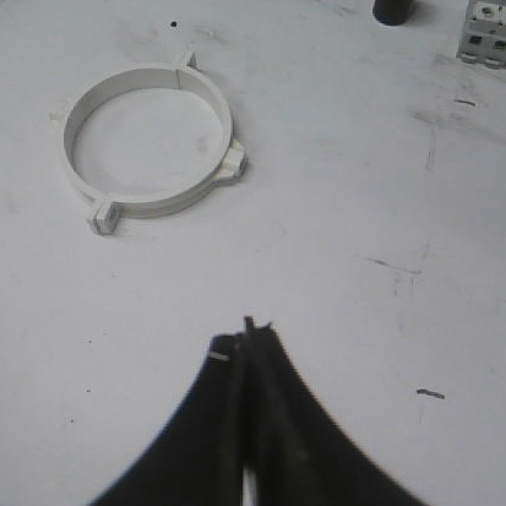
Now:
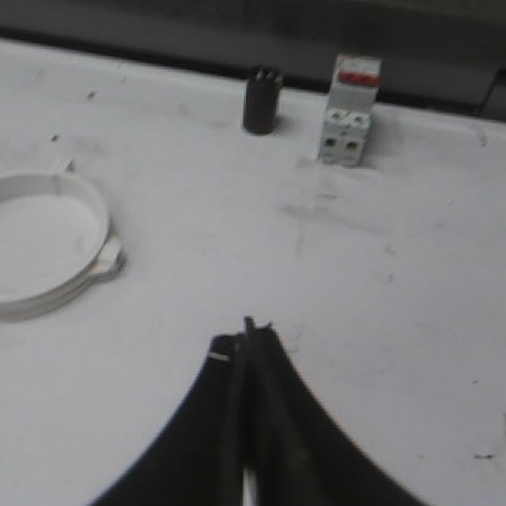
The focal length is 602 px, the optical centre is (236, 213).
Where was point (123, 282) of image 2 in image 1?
[247, 187]
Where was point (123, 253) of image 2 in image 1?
[246, 157]
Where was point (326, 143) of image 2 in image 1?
[470, 40]
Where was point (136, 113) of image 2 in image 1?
out of view
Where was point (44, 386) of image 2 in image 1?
[174, 287]
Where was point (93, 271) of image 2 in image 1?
[218, 175]
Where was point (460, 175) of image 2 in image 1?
out of view
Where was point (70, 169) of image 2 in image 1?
[191, 65]
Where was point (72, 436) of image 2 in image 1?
[202, 337]
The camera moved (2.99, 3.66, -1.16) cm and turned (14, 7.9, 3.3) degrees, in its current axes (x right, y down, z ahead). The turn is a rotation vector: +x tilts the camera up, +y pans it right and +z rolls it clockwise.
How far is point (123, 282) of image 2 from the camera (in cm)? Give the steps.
Match in image 1: (247, 187)
Lens distortion: small
Without the rotation = (247, 187) rotated by (-14, -7.9, -3.3) degrees = (165, 338)
Shift in y = 338 - 282 = 56 px
Pixels from centre = 338 - 213 = 125 px
Depth = (focal length * move down - pixels from centre * move ahead) / shift = (602 * 3.66 - 125 * (-1.16)) / 56 = (2203.32 - (-145)) / 56 = 2348.32 / 56 = 41.9 cm
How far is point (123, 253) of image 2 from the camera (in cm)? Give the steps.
Match in image 1: (246, 157)
Lens distortion: small
Without the rotation = (246, 157) rotated by (-14, -7.9, -3.3) degrees = (163, 307)
Shift in y = 307 - 253 = 54 px
Pixels from centre = 307 - 213 = 94 px
Depth = (focal length * move down - pixels from centre * move ahead) / shift = (602 * 3.66 - 94 * (-1.16)) / 54 = (2203.32 - (-109.04)) / 54 = 2312.36 / 54 = 42.8 cm
